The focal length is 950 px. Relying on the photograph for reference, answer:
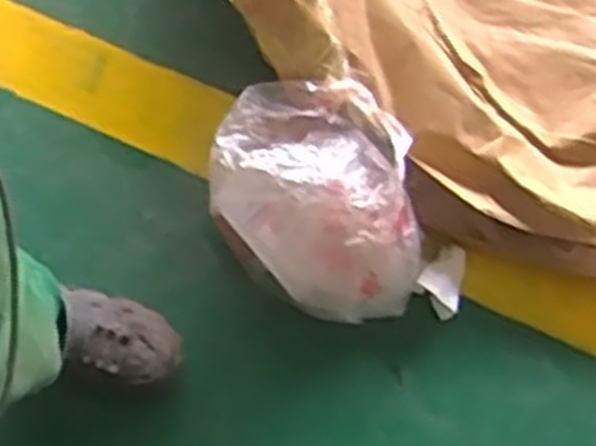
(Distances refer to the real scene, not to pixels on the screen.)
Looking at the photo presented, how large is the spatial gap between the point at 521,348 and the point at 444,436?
0.484 ft

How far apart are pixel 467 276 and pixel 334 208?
0.229 metres

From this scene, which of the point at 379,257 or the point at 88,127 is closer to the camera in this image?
the point at 379,257

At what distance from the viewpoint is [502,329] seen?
126.4cm

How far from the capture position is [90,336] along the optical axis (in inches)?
46.91

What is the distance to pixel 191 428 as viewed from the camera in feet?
4.009

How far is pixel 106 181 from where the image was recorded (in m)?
1.289

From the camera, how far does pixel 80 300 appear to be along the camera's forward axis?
1.213 metres

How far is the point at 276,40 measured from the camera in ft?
3.812

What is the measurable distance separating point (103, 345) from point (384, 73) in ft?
1.635

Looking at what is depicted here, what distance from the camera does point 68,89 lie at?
4.284ft

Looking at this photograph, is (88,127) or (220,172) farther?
(88,127)

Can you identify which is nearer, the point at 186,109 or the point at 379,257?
the point at 379,257

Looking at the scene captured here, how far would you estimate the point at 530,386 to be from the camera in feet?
4.096

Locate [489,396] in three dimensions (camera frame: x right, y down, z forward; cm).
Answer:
(23.6, 21.2, 124.2)

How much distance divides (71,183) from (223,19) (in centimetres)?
31.0

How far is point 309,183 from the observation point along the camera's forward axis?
3.766ft

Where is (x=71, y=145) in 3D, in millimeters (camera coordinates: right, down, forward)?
(-314, -107, 1295)

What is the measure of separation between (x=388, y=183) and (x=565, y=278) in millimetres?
268

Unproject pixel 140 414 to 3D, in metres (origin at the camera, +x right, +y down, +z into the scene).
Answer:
(-0.198, 0.238, 1.218)

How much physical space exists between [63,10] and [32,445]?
610 mm
